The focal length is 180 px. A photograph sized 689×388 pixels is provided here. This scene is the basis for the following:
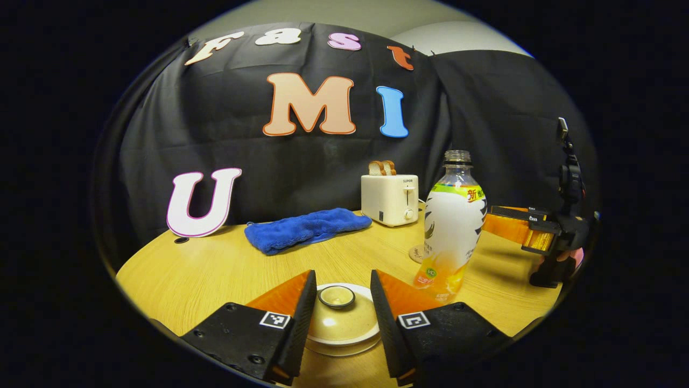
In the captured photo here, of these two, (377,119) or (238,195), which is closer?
(238,195)

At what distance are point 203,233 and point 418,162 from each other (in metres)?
0.888

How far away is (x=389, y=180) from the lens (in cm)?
44.9

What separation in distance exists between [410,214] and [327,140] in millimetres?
408

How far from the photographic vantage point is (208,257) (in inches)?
10.43

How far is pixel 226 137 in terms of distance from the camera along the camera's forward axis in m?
0.470

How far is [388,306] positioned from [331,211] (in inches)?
16.47

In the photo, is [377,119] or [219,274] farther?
[377,119]

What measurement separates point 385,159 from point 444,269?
2.070ft

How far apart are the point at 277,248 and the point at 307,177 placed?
0.346m

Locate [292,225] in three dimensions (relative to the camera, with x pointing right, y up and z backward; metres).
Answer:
(-0.124, -0.076, -0.397)

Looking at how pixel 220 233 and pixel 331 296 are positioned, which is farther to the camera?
pixel 220 233

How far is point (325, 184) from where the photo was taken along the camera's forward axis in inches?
24.99

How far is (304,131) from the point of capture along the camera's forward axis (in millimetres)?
563

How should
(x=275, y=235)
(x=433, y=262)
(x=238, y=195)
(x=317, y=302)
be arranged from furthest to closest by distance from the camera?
(x=238, y=195) > (x=275, y=235) > (x=433, y=262) > (x=317, y=302)

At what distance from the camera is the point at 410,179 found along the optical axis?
17.62 inches

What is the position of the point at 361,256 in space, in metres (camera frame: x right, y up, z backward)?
(0.034, -0.125, -0.307)

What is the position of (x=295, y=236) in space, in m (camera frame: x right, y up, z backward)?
(-0.104, -0.097, -0.359)

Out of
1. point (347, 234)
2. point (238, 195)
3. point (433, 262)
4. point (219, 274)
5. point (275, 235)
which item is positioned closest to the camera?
point (433, 262)

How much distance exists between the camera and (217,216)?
16.86 inches

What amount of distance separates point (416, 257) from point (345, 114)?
0.599m

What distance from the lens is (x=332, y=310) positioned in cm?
10.2

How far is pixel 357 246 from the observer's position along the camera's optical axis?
354 millimetres
